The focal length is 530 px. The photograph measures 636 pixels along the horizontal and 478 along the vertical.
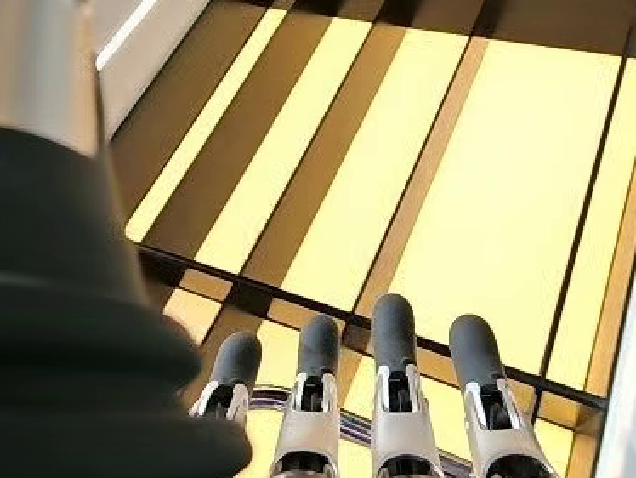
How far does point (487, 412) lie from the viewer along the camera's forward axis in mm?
114

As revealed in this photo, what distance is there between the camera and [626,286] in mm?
599

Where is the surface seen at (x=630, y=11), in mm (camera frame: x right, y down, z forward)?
(474, -345, 793)

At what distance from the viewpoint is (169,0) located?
874mm

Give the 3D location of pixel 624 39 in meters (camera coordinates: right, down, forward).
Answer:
(0.477, -0.308, 0.811)

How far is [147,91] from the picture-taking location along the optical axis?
868 millimetres

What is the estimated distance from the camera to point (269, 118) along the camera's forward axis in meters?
0.907

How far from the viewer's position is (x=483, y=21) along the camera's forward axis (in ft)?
2.931

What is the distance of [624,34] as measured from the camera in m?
0.809

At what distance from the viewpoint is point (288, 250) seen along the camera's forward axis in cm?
74.9

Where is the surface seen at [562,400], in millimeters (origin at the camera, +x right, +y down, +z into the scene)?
(252, 166, 537)

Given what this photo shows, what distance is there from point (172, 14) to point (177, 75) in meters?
0.095

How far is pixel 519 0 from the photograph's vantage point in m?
0.855

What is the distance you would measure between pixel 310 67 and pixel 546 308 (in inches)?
23.97
